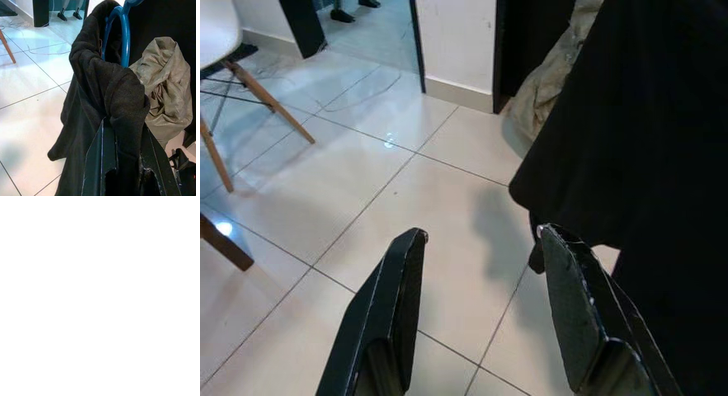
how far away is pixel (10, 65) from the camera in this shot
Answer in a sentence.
Seen from the camera, pixel (10, 65) lies at a depth of 125.2 cm.

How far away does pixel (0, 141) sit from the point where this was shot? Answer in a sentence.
The camera sees pixel (0, 141) at a depth of 87.0 cm.

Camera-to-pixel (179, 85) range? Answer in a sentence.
Along the camera's viewing axis, pixel (179, 85) is 80.1 cm out.

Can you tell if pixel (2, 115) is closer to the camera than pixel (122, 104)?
no

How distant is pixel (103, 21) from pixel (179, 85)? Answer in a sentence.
The distance of pixel (179, 85) from pixel (103, 21) is about 75.2 cm.

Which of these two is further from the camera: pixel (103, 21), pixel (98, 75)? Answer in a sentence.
Of pixel (103, 21) and pixel (98, 75), the one farther from the camera is pixel (103, 21).

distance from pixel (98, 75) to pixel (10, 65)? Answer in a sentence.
The distance from pixel (98, 75) to pixel (10, 65) is 134.1 cm.

